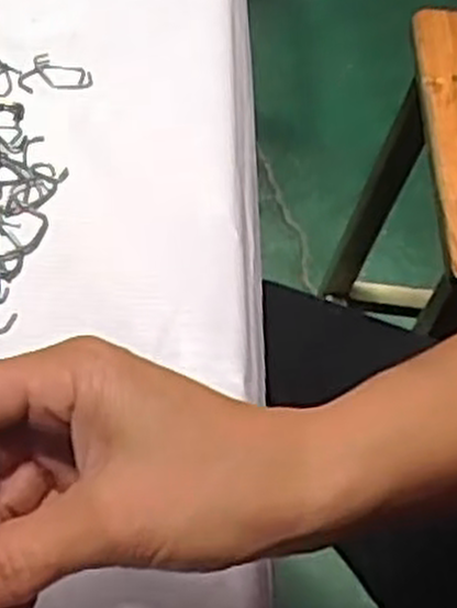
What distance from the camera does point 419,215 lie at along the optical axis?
1517 millimetres

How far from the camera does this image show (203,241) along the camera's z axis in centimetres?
44.5

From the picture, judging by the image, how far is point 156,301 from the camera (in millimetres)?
424

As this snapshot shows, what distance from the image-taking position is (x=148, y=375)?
25.5cm

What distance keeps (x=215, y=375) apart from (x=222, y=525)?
166 millimetres

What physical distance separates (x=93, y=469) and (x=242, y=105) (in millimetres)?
325

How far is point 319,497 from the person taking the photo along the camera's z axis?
25.7 cm

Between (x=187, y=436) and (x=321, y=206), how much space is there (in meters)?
1.346

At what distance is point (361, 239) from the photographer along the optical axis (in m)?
1.102

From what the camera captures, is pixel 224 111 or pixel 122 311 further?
pixel 224 111

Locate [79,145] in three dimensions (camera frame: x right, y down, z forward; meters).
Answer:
(-0.081, -0.086, 0.468)

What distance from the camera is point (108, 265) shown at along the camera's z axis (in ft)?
1.418

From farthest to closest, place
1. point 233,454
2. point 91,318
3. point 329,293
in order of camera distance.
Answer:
point 329,293 → point 91,318 → point 233,454

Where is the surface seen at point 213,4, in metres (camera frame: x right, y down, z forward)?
(-0.009, -0.197, 0.559)

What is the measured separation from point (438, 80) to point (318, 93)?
0.955 m

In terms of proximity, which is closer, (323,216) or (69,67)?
(69,67)

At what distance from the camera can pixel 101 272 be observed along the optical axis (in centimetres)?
43.0

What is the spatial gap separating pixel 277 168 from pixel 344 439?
1367 millimetres

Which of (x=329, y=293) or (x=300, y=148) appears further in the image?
(x=300, y=148)

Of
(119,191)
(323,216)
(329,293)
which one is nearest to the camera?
(119,191)

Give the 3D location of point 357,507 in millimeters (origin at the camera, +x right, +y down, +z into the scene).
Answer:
(35, 56, 264)

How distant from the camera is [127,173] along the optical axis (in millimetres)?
464

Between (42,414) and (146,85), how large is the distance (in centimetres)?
30.2
